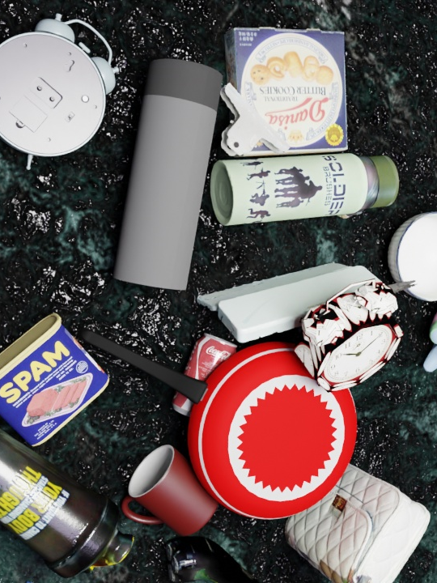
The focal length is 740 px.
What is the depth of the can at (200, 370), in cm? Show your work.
Opposite edges: (224, 339), (173, 408)
Actual size across the view ≈ 10.4 cm
Apparent size = √((224 − 173)² + (408 − 339)²) = 86 px
Distance = focal length × actual size / apparent size = 740 × 10.4 / 86 = 89.5 cm
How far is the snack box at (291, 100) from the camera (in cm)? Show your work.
Opposite edges: (283, 28), (283, 154)
Actual size across the view ≈ 15.1 cm
Apparent size = 154 − 28 = 126 px
Distance = focal length × actual size / apparent size = 740 × 15.1 / 126 = 88.7 cm
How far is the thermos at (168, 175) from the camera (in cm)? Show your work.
Opposite edges: (187, 60), (149, 286)
Actual size across the view ≈ 25.4 cm
Apparent size = √((187 − 149)² + (286 − 60)²) = 229 px
Distance = focal length × actual size / apparent size = 740 × 25.4 / 229 = 82.1 cm
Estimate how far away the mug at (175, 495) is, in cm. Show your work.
Opposite edges: (136, 467), (205, 525)
Actual size across the view ≈ 10.7 cm
Apparent size = √((205 − 136)² + (525 − 467)²) = 90 px
Distance = focal length × actual size / apparent size = 740 × 10.7 / 90 = 88.0 cm
